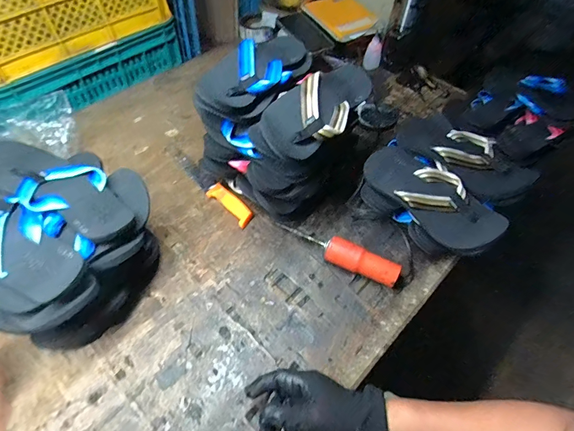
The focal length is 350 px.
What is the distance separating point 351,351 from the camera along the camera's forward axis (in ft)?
1.773

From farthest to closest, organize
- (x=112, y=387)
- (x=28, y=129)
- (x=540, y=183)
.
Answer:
(x=28, y=129) → (x=540, y=183) → (x=112, y=387)

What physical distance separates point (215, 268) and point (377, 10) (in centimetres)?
90.4

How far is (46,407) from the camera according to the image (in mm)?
485

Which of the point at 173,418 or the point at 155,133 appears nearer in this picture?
the point at 173,418

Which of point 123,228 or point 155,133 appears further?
point 155,133

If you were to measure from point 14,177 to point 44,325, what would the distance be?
23.4 centimetres

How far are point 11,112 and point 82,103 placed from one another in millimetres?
159

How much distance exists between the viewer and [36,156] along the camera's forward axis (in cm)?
55.6

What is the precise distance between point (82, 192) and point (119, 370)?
267 millimetres

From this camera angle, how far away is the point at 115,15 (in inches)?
33.93

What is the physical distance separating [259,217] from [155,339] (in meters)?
0.277

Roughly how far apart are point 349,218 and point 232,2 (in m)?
0.759

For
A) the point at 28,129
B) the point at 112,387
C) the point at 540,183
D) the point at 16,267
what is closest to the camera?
the point at 16,267

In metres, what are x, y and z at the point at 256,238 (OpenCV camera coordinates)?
(-0.056, 0.043, 0.654)

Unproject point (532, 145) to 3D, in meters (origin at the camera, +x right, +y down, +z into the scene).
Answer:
(0.515, -0.146, 0.740)

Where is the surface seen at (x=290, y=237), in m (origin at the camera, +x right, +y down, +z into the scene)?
(0.007, 0.040, 0.653)

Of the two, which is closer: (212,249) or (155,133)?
(212,249)

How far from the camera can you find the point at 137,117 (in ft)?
2.796

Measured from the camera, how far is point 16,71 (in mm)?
766

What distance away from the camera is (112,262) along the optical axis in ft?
1.629

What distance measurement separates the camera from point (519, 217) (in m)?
0.571

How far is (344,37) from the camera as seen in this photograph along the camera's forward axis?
0.932 m
